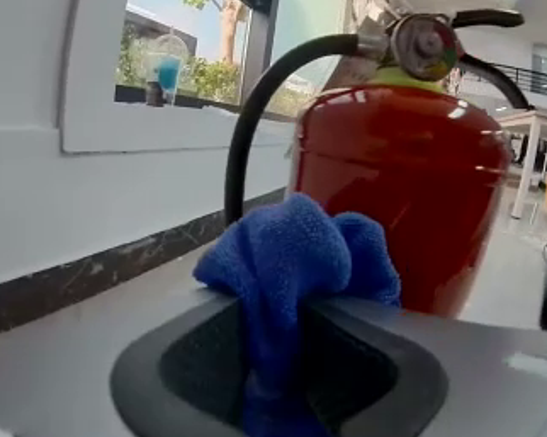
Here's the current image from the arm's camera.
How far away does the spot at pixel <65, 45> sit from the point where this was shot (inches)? 10.8 in
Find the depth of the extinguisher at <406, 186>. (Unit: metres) 0.112 m
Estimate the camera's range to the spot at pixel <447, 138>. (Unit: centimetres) 9.0 cm
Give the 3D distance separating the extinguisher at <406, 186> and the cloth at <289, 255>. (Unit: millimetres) 66 mm
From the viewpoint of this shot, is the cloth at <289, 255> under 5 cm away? no
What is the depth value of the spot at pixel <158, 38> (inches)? 29.2 in
